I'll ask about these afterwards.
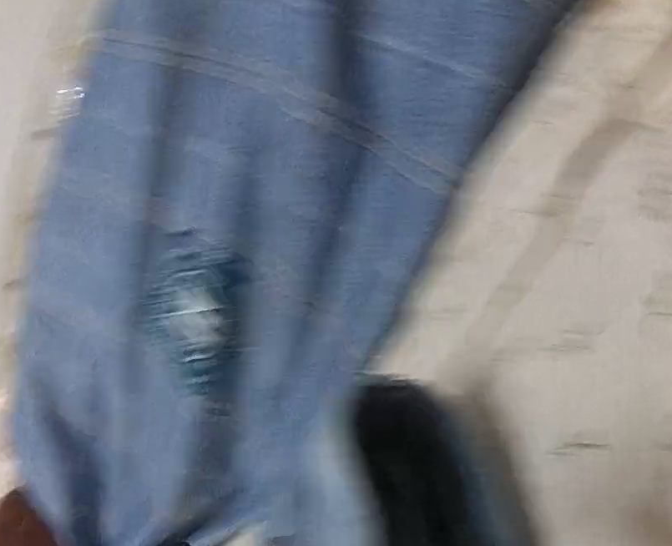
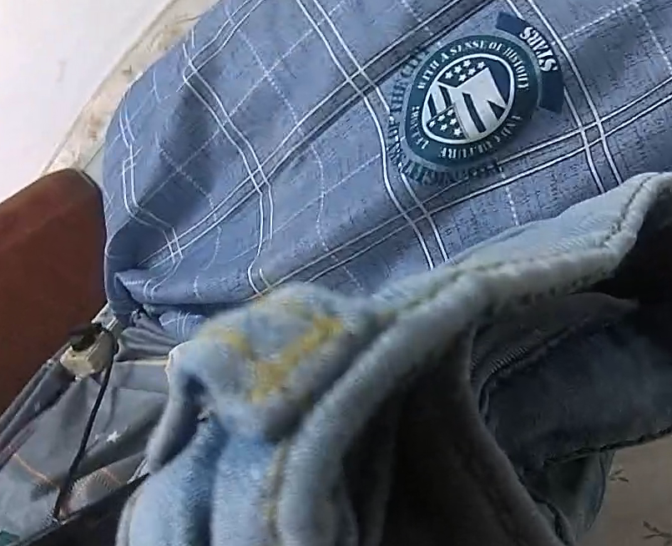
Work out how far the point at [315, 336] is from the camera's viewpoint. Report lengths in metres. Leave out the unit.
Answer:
0.068
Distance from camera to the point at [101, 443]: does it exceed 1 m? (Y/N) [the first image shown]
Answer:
N
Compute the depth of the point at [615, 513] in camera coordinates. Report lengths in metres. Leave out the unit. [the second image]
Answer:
0.179
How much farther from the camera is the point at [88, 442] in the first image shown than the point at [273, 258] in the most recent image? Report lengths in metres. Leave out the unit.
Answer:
0.142
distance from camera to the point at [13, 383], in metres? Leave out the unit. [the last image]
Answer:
0.794
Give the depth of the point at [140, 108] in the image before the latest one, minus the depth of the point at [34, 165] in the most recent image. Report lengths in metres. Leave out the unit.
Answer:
-0.702
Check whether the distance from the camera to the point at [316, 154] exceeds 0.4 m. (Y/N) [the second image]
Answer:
Y
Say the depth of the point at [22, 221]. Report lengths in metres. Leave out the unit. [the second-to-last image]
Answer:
0.791
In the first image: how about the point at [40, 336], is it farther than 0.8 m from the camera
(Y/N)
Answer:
N
